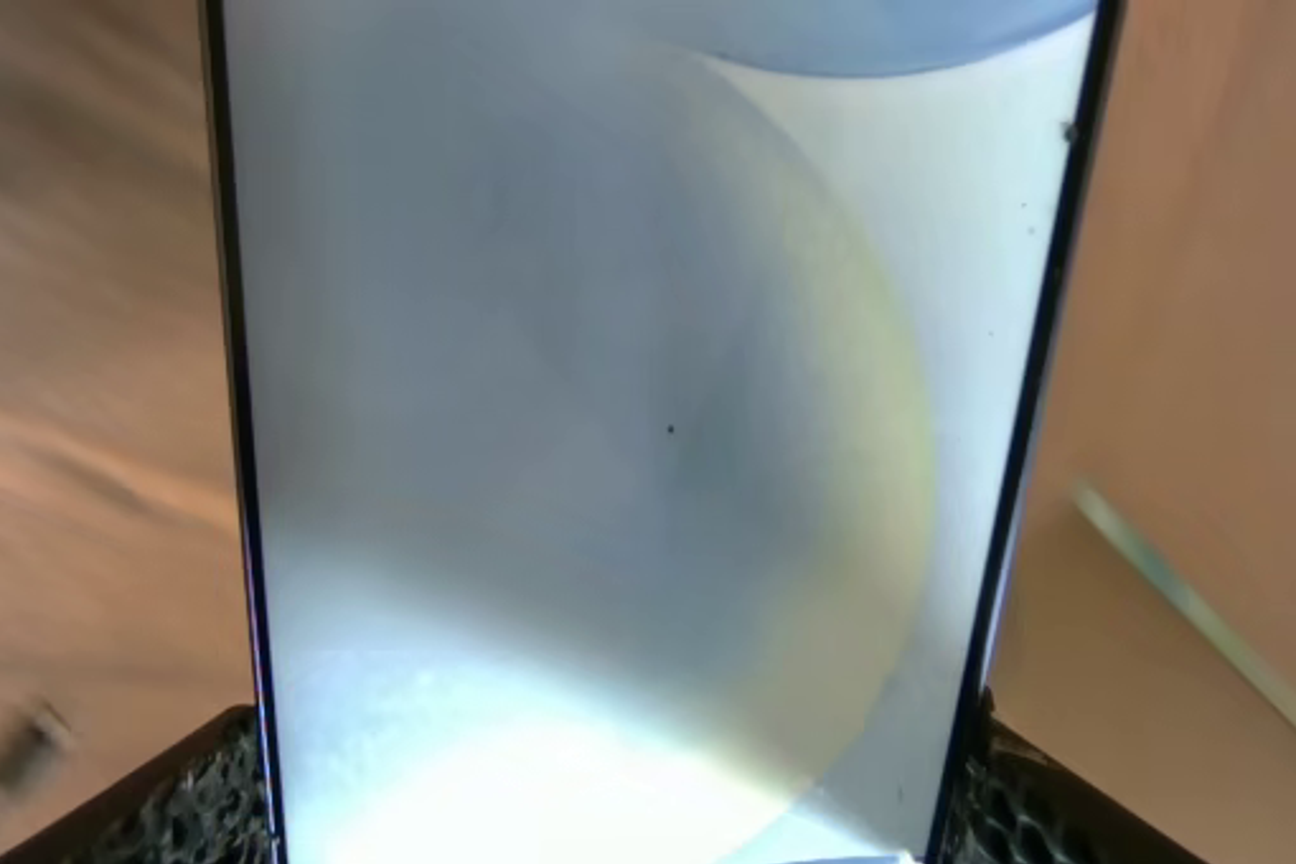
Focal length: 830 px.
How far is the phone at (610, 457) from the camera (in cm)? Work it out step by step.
Actual span: about 7.6 cm
Edge pixels: (237, 457), (1025, 457)
Span in pixels = 1025 - 237 = 788 px
Depth = focal length * actual span / span in pixels = 830 * 7.6 / 788 = 8.0 cm
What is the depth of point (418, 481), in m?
0.08
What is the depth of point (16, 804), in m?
0.26
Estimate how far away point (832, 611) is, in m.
0.08
